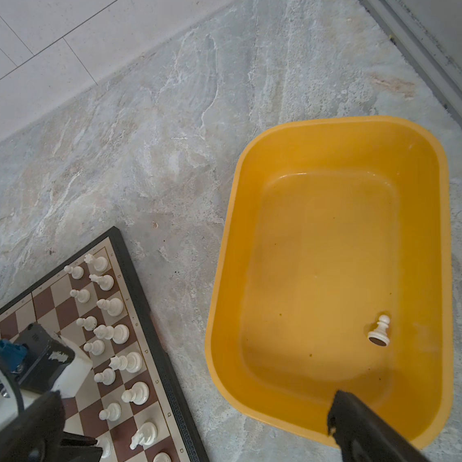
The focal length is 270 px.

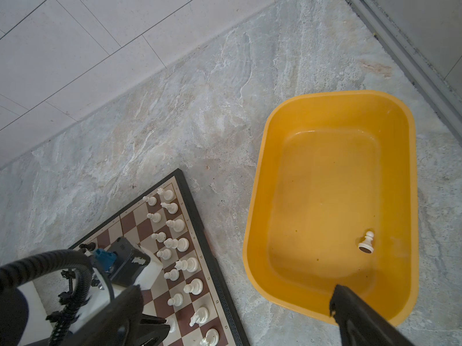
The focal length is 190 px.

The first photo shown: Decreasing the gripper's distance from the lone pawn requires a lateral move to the right.
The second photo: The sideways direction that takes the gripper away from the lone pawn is left.
